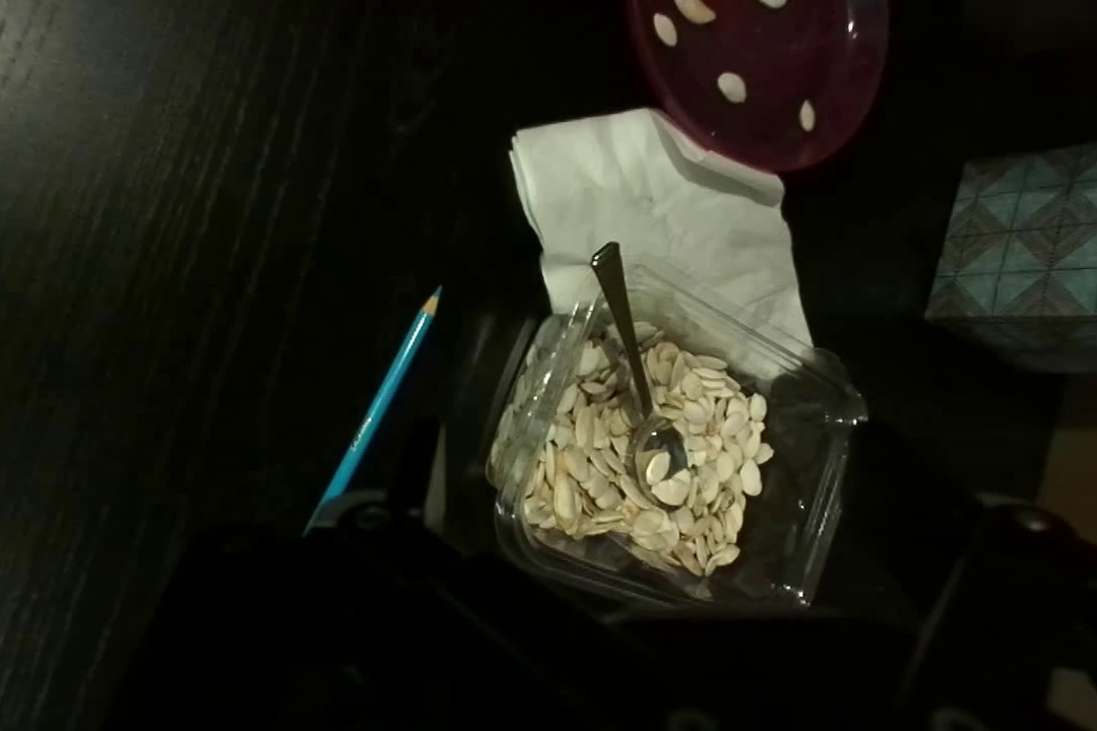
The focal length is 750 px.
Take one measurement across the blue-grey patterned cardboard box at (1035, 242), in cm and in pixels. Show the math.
Real size ≈ 14.5 cm
Edges: (1035, 153), (1035, 370)
Size in the image = 370 − 153 = 217 px
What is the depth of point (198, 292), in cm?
29.9
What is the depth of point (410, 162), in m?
0.336
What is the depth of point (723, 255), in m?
0.411
